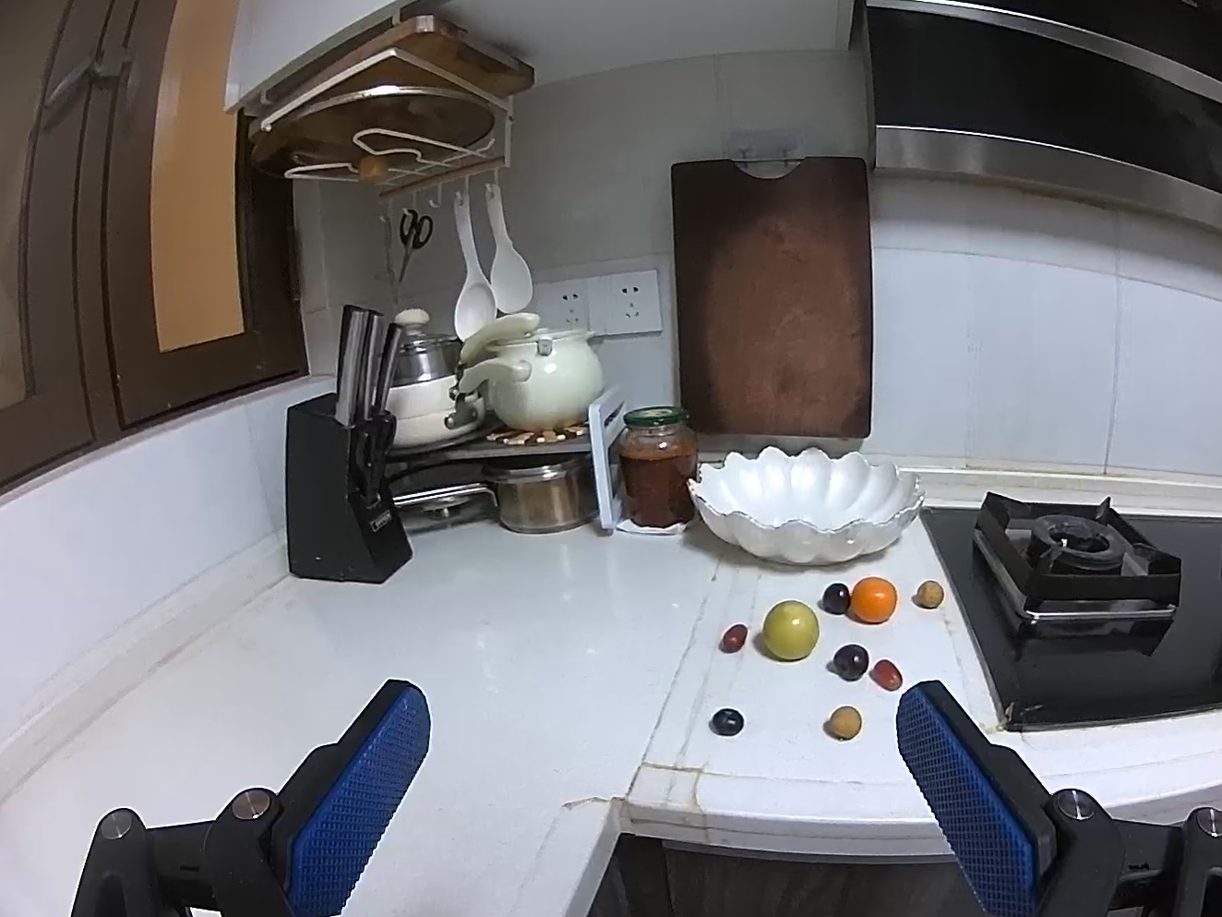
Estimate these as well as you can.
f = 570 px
Prompt: Picture this frame reflected across its vertical center line. On which side of the dark blueberry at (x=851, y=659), left or right, does the knife block at (x=343, y=525) land?
[A] left
[B] right
Response: [B] right

Prompt: Which direction, right or left, would you tug the white scalloped bowl at (x=825, y=505) to get it nearer the middle of the image?
[A] left
[B] right
Response: [A] left

Prompt: Does the jar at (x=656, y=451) sit sideways between the knife block at (x=343, y=525) and the image's right edge?
[A] yes
[B] no
Response: [A] yes

Prompt: Which would need the larger protective sleeve, the jar or the cutting board at (x=773, y=284)?
[A] the cutting board
[B] the jar
Response: [A] the cutting board

Prompt: The left gripper takes the cutting board at (x=773, y=284) and the right gripper takes the jar, both held across their width. Which gripper is opened further, left arm or right arm?
[A] left arm
[B] right arm
Response: [A] left arm

Prompt: If I drag the jar straight away from the dark blueberry, which way does it move in the image, left or right?
[A] left
[B] right
Response: [A] left

